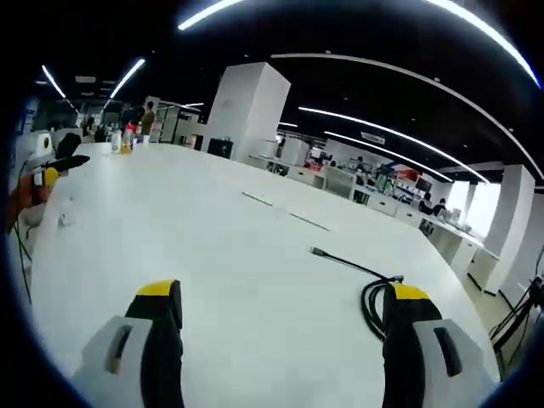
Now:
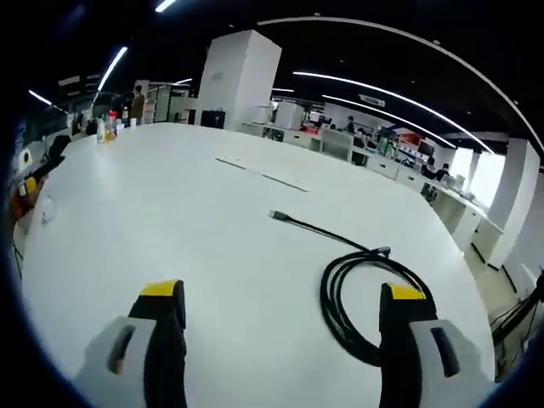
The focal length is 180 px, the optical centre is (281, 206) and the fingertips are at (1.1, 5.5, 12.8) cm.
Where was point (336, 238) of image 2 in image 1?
[362, 270]
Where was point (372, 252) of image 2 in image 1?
[390, 279]
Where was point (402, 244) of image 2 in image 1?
[409, 273]
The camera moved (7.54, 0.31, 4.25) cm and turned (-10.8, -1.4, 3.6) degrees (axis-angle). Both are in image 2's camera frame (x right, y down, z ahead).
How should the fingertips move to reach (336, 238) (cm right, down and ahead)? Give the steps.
Same point in image 1: (362, 270)
Lens distortion: too large to triangulate
Depth ≈ 25.5 cm
Right of the camera ≈ 8.2 cm
Down from the camera ≈ 4.7 cm
Offset = (right, down, depth) - fingertips = (8.2, 4.7, 25.5) - (1.1, 5.5, 12.8) = (7.1, -0.8, 12.7) cm
Between the fingers? no
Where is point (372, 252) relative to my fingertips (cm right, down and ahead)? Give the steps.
Same point in image 1: (390, 279)
Lens distortion: too large to triangulate
Depth ≈ 22.7 cm
Right of the camera ≈ 13.1 cm
Down from the camera ≈ 6.5 cm
Offset = (right, down, depth) - fingertips = (13.1, 6.5, 22.7) - (1.1, 5.5, 12.8) = (12.0, 1.0, 9.9) cm
Between the fingers? no
